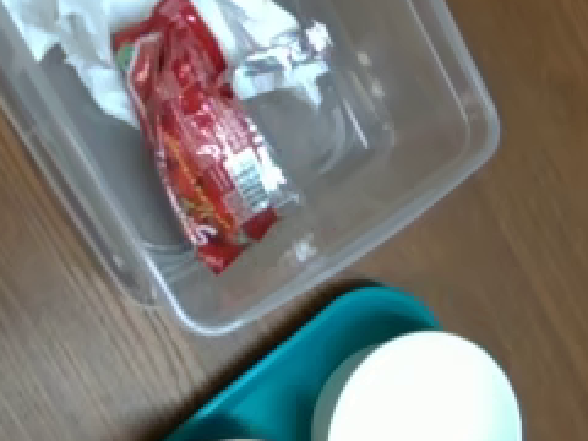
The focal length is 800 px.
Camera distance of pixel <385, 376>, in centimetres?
45.1 cm

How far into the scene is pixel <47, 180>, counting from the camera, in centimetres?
40.6 cm

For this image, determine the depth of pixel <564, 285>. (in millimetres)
545 mm

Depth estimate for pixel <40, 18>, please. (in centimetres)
37.8 cm

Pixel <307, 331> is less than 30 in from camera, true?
yes

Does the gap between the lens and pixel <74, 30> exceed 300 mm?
yes

